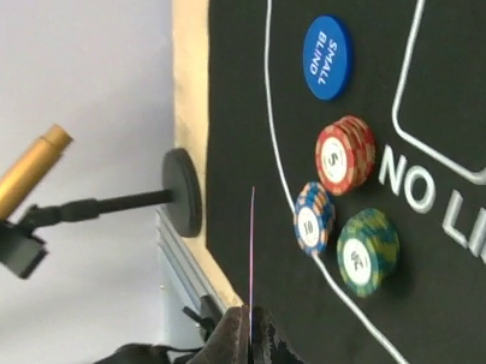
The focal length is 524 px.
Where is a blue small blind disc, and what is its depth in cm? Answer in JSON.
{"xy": [326, 57], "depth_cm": 31.3}
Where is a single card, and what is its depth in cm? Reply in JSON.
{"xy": [252, 242], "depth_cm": 48.6}
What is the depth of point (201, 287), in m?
0.662
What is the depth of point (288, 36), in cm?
35.8
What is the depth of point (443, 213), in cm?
25.9
